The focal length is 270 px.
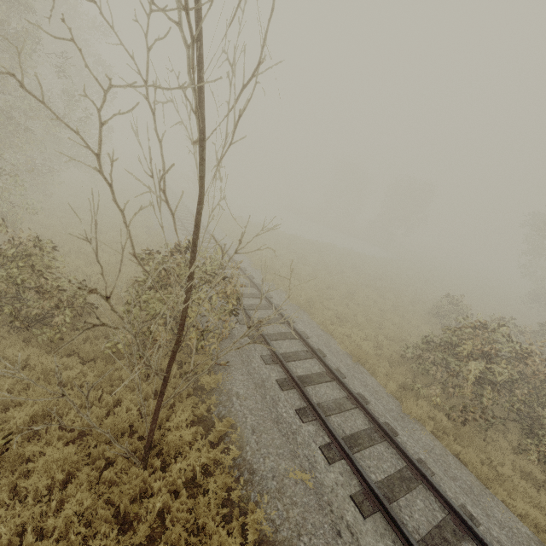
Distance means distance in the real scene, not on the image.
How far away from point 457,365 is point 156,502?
9.89 m

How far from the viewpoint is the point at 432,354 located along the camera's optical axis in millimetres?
10312

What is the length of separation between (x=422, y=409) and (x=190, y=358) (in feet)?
25.2

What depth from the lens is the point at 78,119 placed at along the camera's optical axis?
40.6ft

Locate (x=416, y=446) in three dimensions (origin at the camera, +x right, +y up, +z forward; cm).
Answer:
(375, -453, 712)

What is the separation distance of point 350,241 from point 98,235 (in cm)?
3435

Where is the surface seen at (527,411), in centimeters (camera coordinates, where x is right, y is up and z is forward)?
(793, -432, 850)

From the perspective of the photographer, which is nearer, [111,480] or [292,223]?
[111,480]

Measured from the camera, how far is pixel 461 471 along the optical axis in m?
6.97

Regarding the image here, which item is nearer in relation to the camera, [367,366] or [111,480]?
[111,480]

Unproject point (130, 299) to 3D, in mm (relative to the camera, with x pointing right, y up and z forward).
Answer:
(-3605, -656, 6887)

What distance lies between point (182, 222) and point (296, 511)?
18031mm

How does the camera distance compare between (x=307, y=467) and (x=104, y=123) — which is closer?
(x=104, y=123)

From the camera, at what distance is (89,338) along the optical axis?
7965 millimetres

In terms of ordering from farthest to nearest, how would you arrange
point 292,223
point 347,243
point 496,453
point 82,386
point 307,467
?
point 292,223 → point 347,243 → point 496,453 → point 82,386 → point 307,467

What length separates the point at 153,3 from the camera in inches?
126

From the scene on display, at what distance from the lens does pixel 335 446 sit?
6.28 m

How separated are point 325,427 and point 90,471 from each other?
4885 millimetres

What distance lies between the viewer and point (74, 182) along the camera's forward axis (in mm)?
23266

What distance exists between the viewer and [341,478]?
18.7ft

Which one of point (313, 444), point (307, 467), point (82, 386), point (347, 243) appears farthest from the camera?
point (347, 243)

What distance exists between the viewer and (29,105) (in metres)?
10.1

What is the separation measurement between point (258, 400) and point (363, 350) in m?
5.98
